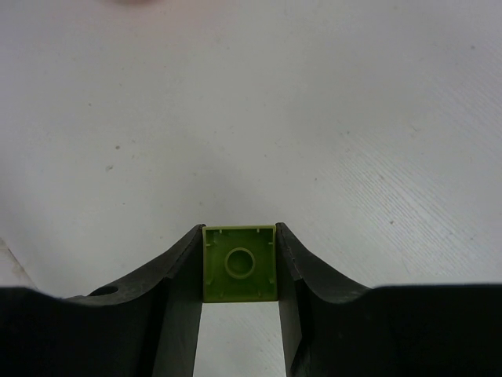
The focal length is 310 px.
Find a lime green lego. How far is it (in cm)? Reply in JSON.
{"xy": [239, 253], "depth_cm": 13.0}
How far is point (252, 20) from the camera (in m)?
0.35
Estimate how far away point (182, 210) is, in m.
0.36
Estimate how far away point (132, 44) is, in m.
0.38
